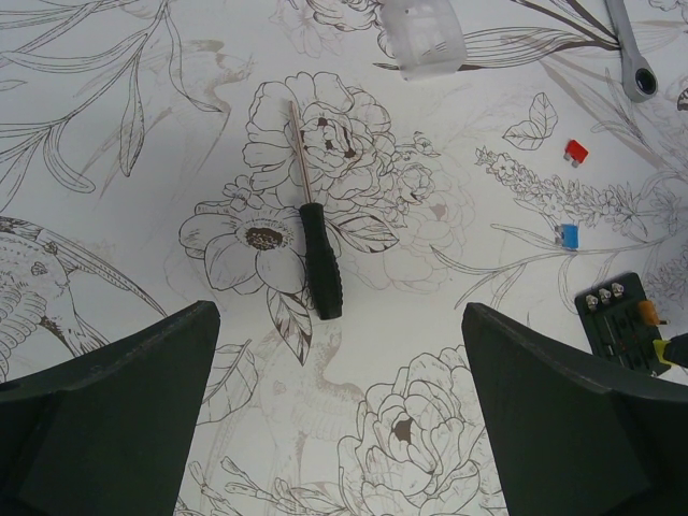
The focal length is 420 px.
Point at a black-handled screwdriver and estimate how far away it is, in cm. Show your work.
Location: (324, 276)
Edge pixels: (294, 102), (330, 318)
Span in the image = sqrt((330 - 294)^2 + (318 - 102)^2) = 219 px
Physical span ≈ 14.9 cm
Distance from the camera = focal length * physical span / span in the image = 420 * 14.9 / 219 = 28.6 cm
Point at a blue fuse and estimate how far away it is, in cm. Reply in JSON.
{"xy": [567, 231], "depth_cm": 34.0}
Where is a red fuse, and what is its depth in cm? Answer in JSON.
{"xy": [576, 153], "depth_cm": 35.6}
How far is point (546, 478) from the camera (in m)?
0.089
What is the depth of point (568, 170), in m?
0.354
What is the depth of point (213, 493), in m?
0.236
